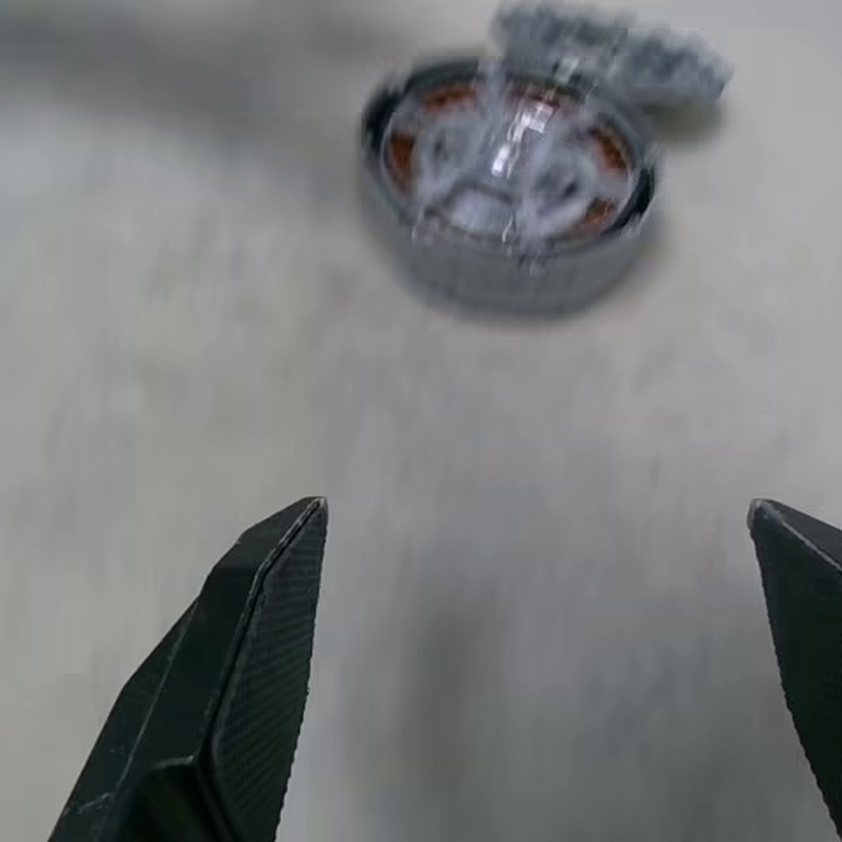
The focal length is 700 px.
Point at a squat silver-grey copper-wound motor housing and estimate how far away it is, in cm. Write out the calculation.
Position in the image: (514, 162)
Edge pixels: (392, 79), (652, 211)
Size in the image = √((652 - 392)² + (211 - 79)²) = 292 px
Actual size ≈ 9.3 cm
Depth = focal length · actual size / size in the image = 700 · 9.3 / 292 = 22.3 cm
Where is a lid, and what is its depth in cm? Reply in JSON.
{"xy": [655, 65], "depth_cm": 26.0}
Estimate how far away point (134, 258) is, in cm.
19.8
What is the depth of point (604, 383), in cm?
19.7
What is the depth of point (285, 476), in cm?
16.7
